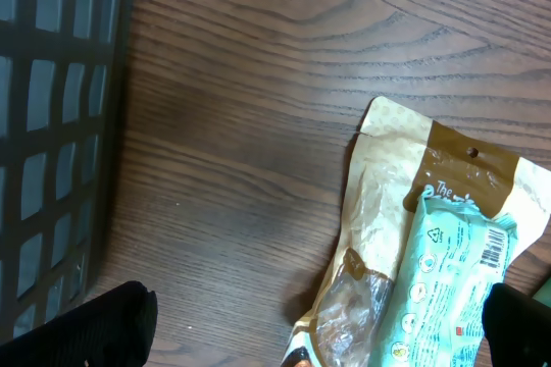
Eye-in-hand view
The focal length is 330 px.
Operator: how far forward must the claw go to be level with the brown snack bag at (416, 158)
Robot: It's 12.9 centimeters.
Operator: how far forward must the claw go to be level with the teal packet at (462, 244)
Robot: It's 9.7 centimeters.
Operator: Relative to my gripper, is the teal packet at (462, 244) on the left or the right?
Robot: right
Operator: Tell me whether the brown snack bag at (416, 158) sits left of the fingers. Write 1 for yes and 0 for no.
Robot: 0
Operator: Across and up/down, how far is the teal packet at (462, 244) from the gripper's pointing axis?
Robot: Go 9.6 centimeters right and 5.1 centimeters down.
